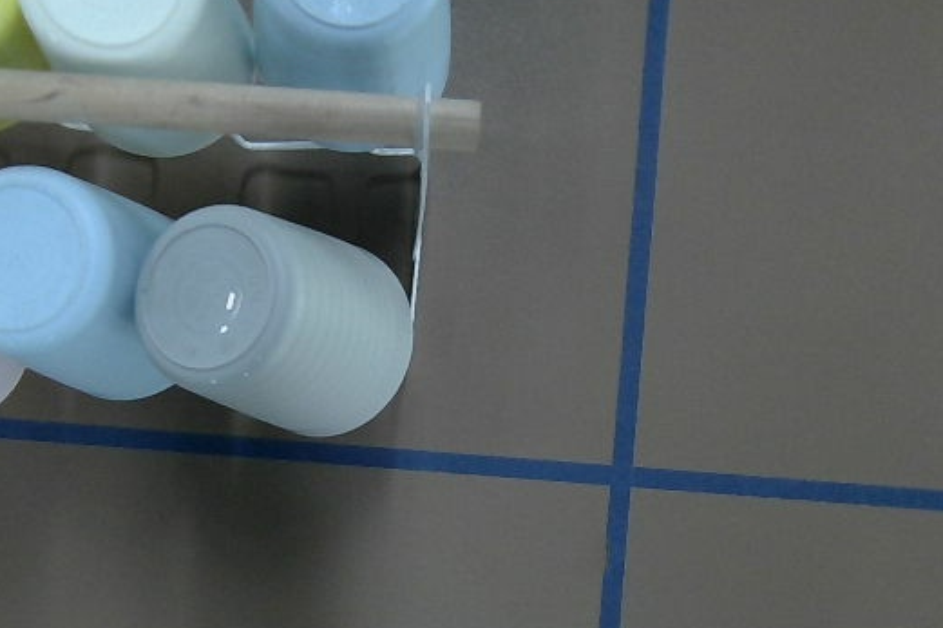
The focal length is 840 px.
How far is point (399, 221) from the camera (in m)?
0.40
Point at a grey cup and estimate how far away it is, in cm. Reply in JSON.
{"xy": [281, 335], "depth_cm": 24.1}
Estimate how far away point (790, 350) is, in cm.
39.7
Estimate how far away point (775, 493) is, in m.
0.40
